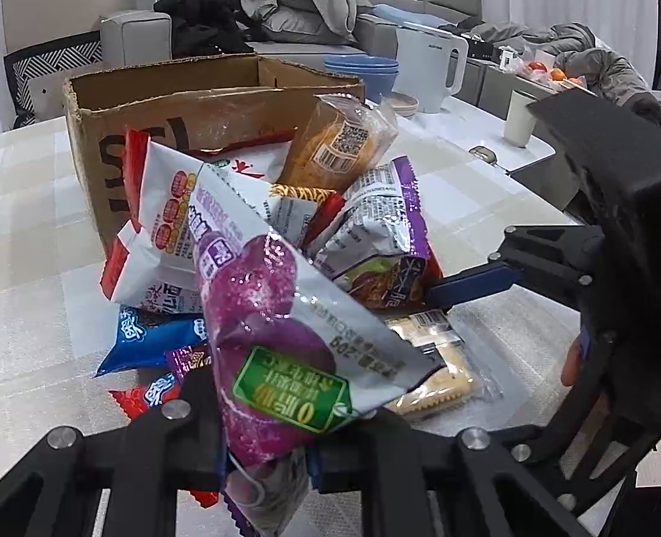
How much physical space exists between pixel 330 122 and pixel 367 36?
2.07 meters

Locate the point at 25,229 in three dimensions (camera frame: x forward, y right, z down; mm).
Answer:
(269, -289, -33)

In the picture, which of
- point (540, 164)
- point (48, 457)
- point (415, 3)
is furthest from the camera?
point (415, 3)

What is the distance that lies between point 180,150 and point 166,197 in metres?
0.08

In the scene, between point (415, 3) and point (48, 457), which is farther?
point (415, 3)

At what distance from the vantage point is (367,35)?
72.97 inches

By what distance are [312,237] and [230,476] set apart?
0.493 ft

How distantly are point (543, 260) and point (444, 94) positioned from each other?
3.312 feet

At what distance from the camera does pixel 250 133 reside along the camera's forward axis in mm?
246

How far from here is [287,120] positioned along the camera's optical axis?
256 mm

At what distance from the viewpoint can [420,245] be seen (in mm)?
194

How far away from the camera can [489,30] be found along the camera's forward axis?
73.86 inches

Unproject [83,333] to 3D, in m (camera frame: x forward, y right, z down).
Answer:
(0.210, -0.164, 0.048)

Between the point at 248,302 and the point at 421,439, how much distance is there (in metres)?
0.05

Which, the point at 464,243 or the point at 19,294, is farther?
the point at 464,243

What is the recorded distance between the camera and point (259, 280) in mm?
79

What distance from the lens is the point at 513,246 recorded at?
202mm

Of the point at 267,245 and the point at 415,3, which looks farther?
the point at 415,3

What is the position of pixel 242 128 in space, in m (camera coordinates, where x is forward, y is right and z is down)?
(0.239, -0.059, -0.097)

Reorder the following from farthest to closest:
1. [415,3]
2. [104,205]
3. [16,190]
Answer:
[415,3], [16,190], [104,205]

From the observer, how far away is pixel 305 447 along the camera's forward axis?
8.0 cm

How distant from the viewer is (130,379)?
7.62 inches

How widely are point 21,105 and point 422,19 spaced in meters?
2.77
